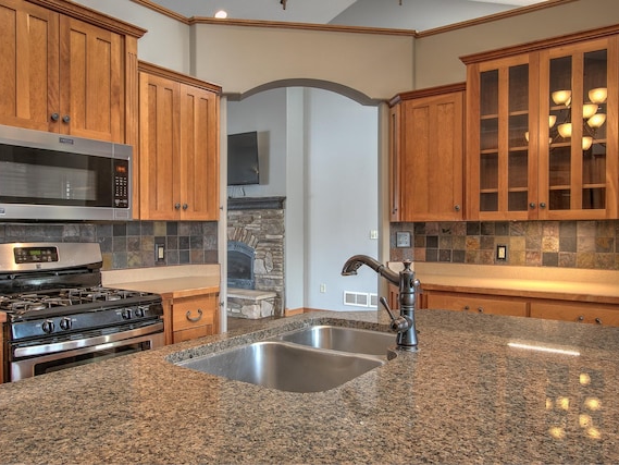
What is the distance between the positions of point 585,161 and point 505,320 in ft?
5.86

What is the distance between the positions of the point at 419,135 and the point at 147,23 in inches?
81.3

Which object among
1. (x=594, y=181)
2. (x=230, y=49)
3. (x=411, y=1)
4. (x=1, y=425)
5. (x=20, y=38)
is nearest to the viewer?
(x=1, y=425)

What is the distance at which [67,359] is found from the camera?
84.6 inches

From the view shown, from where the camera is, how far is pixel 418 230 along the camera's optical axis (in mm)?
3886

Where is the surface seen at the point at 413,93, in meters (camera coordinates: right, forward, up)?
(0.77, 3.64, 1.02)

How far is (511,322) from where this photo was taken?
1.71 meters

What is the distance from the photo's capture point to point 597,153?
3.00m

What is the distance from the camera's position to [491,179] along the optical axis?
3.35 m

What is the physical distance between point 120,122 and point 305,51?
163 centimetres

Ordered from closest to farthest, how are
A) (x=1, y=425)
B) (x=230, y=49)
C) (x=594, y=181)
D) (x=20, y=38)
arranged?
(x=1, y=425)
(x=20, y=38)
(x=594, y=181)
(x=230, y=49)

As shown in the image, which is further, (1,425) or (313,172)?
(313,172)

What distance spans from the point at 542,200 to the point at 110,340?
2650 millimetres

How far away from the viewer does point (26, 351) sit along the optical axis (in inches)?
78.3

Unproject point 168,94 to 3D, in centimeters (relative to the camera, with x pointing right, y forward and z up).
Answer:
(-91, 316, 89)

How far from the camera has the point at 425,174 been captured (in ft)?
11.8

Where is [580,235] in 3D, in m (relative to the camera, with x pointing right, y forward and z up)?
(1.79, 3.30, -0.02)

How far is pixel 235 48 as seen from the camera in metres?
3.67

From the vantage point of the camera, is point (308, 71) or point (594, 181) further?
point (308, 71)

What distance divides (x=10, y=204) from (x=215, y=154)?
4.76 feet

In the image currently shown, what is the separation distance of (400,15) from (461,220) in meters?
3.54

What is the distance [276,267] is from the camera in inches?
254

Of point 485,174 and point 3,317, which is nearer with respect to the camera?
point 3,317
